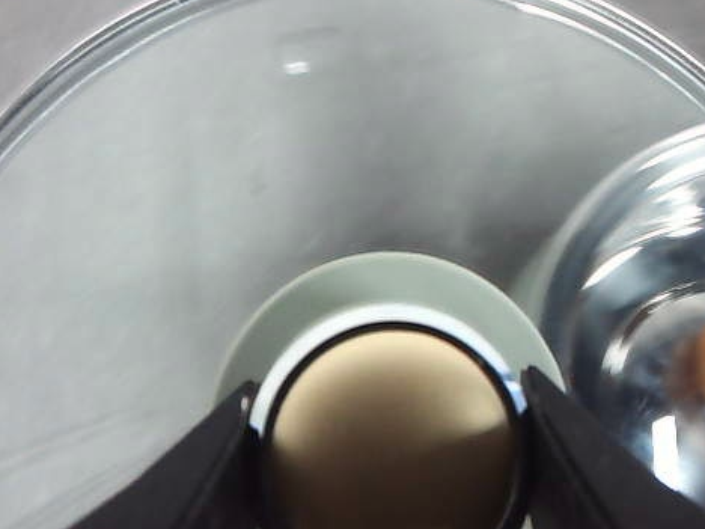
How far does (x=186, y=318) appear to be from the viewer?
0.426 m

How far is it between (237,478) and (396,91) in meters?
0.381

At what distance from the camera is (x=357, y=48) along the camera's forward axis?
18.23 inches

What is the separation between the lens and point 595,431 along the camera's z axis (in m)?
0.101

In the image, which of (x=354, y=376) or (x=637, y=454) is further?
(x=637, y=454)

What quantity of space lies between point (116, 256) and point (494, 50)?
28.0 cm

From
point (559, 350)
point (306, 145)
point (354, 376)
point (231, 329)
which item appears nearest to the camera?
point (354, 376)

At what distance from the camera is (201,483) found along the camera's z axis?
91 mm

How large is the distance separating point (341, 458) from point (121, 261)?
0.365 m

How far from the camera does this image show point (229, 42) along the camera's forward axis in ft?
1.563

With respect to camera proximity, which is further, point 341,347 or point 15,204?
point 15,204

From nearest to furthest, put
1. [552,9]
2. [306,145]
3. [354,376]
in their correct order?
[354,376], [552,9], [306,145]

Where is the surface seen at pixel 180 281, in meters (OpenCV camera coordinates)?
(-0.106, 0.010, 0.433)

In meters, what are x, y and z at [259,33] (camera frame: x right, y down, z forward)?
(-0.065, -0.161, 0.478)

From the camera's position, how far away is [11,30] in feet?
1.625

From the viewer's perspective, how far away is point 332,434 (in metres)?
0.106

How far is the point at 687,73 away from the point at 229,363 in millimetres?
134

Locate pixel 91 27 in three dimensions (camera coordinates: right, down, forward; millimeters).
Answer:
(-183, -167, 490)

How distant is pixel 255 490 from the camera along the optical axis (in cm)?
11.2

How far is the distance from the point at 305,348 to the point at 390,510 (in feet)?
0.089

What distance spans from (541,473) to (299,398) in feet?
0.128

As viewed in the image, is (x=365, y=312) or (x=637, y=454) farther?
(x=637, y=454)

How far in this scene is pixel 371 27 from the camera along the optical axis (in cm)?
46.6
